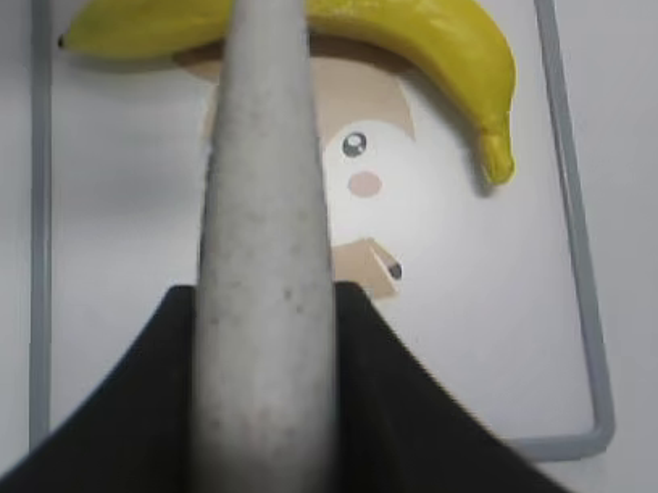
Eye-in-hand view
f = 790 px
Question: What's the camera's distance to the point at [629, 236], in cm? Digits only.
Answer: 33.0

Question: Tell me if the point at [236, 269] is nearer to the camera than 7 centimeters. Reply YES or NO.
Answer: NO

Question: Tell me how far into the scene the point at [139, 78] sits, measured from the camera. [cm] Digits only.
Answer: 32.3

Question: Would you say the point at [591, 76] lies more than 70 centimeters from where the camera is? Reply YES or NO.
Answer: NO

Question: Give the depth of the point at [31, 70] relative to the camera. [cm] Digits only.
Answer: 32.3

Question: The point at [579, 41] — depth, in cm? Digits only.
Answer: 33.9

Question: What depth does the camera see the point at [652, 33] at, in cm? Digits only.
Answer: 34.2

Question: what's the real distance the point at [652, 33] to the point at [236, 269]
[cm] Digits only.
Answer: 30.0

